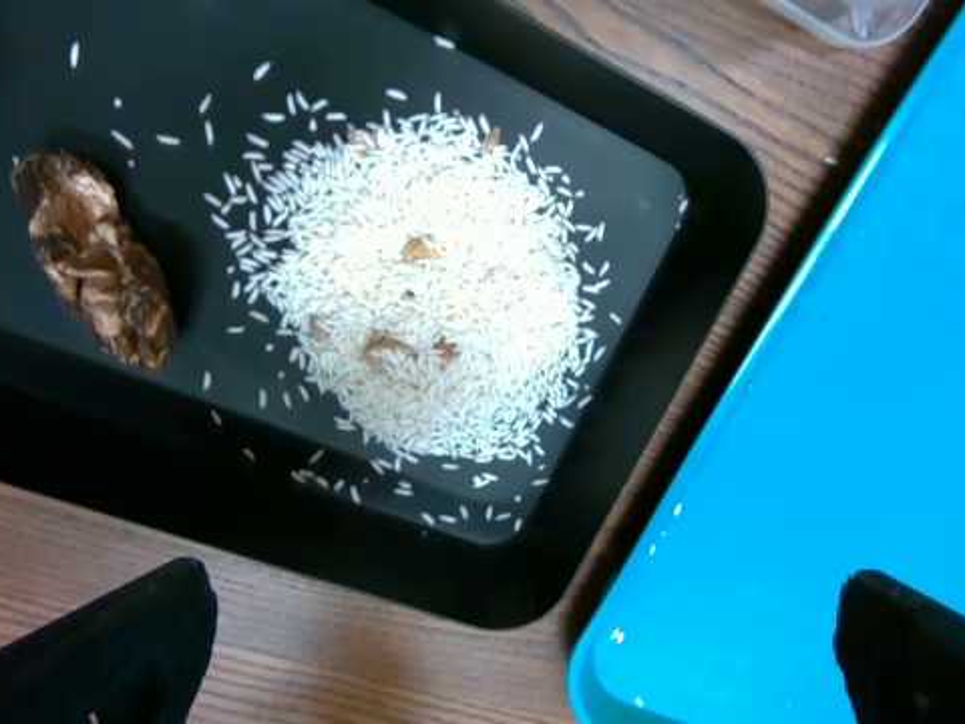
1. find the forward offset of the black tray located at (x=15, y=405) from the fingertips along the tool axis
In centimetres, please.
Around 11.9 cm to go.
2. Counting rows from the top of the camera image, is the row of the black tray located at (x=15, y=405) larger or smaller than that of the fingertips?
The row number is smaller for the black tray located at (x=15, y=405).
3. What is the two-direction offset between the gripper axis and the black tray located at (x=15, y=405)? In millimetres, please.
The gripper should go 173 mm to the left and 37 mm down.
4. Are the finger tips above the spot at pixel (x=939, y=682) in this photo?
Yes.
